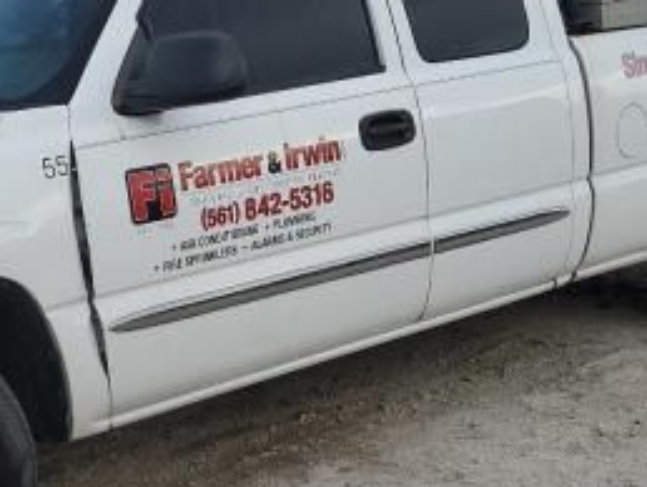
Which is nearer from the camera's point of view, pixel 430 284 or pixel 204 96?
pixel 204 96

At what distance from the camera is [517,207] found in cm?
488

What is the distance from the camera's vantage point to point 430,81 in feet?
15.0

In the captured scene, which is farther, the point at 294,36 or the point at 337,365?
the point at 337,365

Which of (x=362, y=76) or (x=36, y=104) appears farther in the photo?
(x=362, y=76)

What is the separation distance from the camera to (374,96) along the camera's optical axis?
4381 millimetres

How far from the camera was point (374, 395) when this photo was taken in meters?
5.30

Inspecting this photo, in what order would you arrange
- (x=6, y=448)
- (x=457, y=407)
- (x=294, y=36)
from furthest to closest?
(x=457, y=407)
(x=294, y=36)
(x=6, y=448)

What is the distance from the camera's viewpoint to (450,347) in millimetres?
5888

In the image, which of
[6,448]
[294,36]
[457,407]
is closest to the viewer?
[6,448]

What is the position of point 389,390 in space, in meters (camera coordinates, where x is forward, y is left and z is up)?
(5.36, -0.25, -0.57)

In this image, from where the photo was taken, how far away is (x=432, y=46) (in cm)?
462

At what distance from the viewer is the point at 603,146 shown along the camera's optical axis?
5221 mm

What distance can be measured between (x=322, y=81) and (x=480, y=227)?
0.84m

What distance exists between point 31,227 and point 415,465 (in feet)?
5.53

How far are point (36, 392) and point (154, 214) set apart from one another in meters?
0.60

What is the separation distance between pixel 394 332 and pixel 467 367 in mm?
1054

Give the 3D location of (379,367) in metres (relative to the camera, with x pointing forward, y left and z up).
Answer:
(5.63, -0.23, -0.51)

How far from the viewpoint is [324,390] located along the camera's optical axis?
5.35 m

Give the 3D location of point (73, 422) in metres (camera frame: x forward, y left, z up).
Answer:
(3.78, 0.70, -0.50)

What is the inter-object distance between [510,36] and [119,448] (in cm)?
202

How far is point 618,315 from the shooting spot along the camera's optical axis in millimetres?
6362

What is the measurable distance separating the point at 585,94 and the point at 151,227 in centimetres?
199
